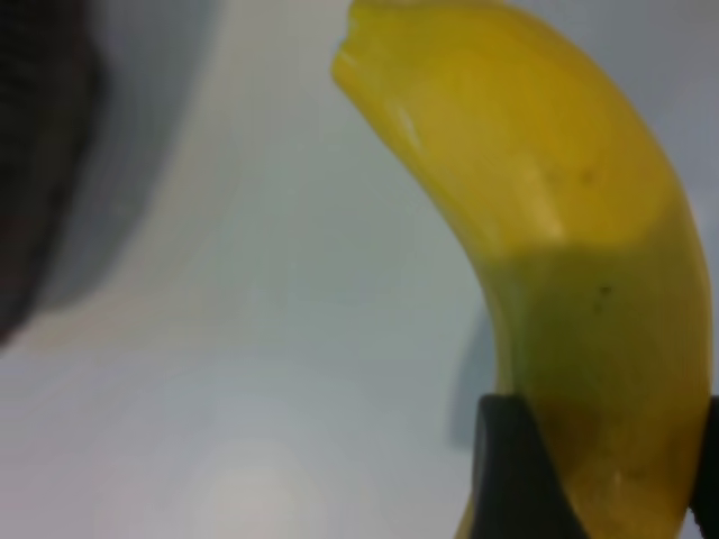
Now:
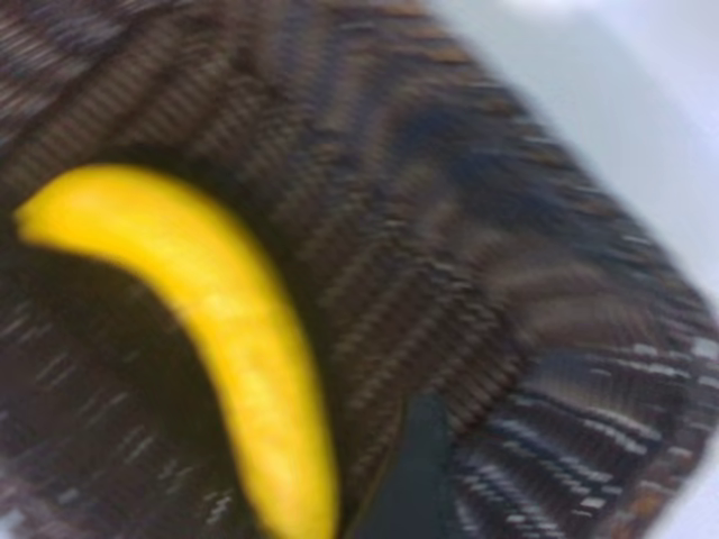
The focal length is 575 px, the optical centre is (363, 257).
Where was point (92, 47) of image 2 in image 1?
out of view
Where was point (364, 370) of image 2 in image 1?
out of view
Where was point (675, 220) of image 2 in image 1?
out of view
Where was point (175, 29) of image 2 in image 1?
out of view
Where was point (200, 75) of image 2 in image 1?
out of view
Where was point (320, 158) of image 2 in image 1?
out of view
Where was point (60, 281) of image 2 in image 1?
out of view
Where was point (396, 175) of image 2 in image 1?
out of view
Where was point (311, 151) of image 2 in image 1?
out of view
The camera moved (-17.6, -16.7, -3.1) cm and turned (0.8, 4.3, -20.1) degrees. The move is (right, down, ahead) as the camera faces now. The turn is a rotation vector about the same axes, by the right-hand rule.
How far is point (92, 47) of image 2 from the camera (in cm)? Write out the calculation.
Match in image 1: out of view, so can't triangulate
Depth ≈ 26.4 cm
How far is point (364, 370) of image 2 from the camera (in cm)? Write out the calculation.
Match in image 1: out of view, so can't triangulate
Depth ≈ 27.2 cm
